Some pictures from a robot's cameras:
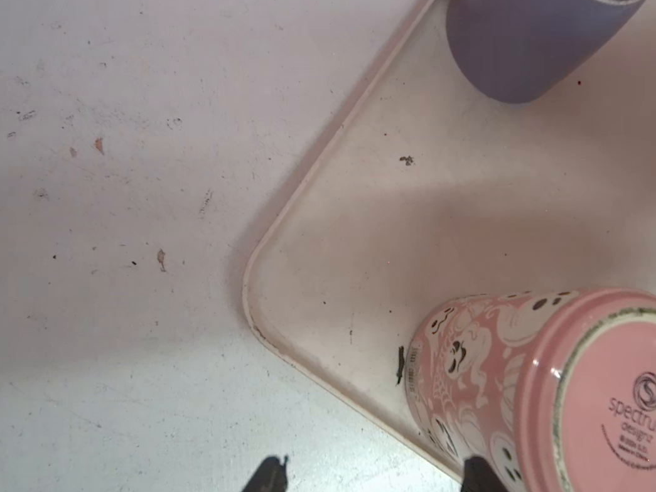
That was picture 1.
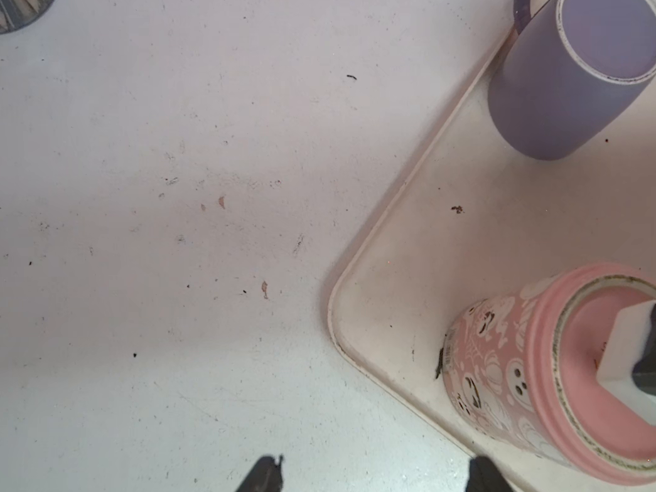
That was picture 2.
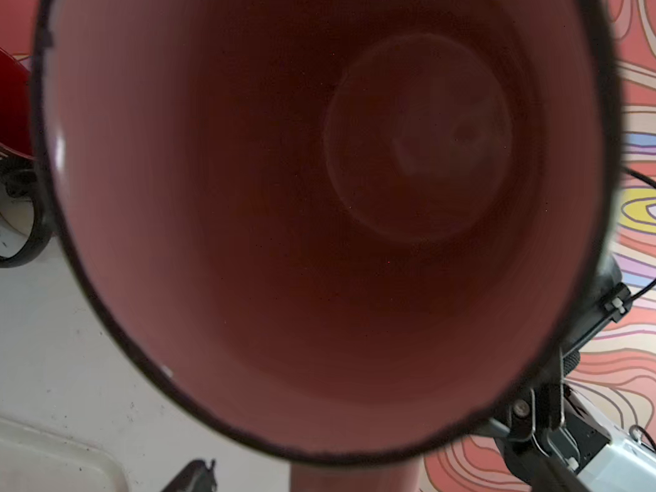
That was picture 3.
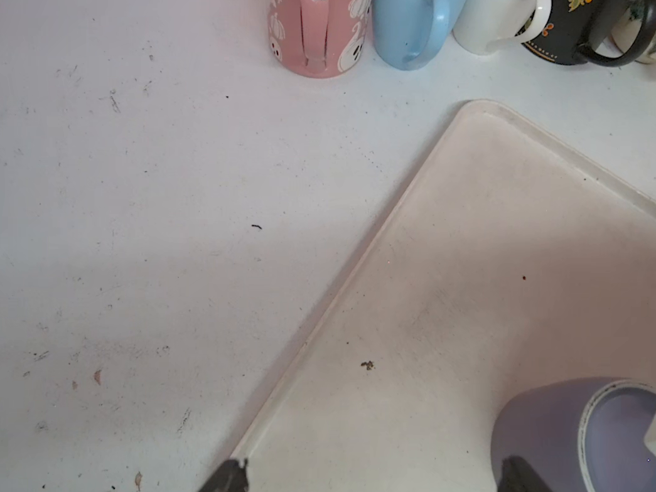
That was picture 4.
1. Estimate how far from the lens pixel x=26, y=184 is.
321mm
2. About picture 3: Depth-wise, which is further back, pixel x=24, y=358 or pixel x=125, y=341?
pixel x=24, y=358
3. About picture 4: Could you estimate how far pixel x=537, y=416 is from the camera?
230mm
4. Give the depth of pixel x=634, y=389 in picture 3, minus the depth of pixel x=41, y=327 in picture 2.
349mm
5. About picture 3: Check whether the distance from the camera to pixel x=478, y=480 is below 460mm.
no
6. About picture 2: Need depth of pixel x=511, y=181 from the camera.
306mm
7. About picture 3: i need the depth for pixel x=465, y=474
681mm
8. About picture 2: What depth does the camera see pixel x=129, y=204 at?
295mm
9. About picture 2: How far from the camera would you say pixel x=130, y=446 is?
263mm
